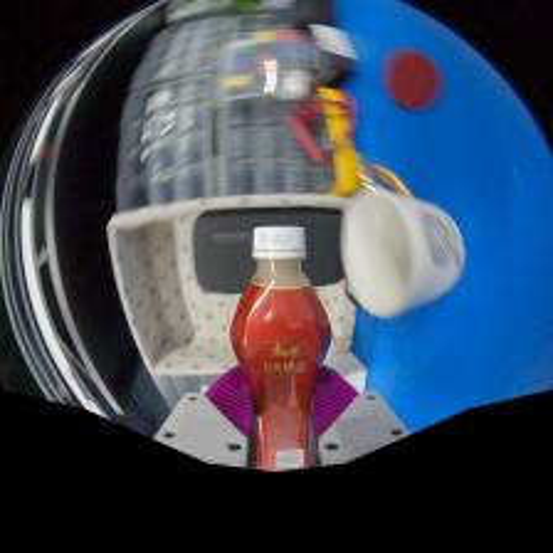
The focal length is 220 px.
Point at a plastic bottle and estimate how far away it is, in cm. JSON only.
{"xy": [280, 334], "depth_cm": 9.3}
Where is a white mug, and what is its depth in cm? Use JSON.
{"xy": [401, 255], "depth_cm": 11.5}
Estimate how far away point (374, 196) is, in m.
0.128
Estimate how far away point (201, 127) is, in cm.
27.9
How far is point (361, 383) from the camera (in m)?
0.308
